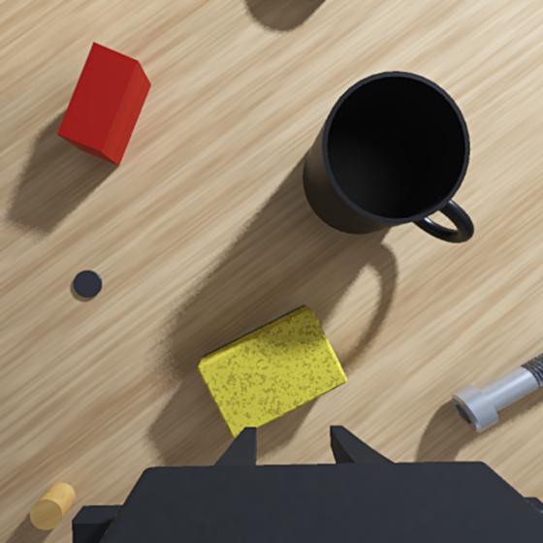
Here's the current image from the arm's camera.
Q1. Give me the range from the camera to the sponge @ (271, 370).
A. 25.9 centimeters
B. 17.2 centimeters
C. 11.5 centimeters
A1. A

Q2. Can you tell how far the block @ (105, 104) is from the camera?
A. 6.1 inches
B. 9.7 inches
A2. B

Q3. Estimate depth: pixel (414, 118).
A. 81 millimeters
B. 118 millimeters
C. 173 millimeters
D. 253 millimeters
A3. D

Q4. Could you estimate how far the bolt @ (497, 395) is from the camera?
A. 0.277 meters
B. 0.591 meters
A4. A

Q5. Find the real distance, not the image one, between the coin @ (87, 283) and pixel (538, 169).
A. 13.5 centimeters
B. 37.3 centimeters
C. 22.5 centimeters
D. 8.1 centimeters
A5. B

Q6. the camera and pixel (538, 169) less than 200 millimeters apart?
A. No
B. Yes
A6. A

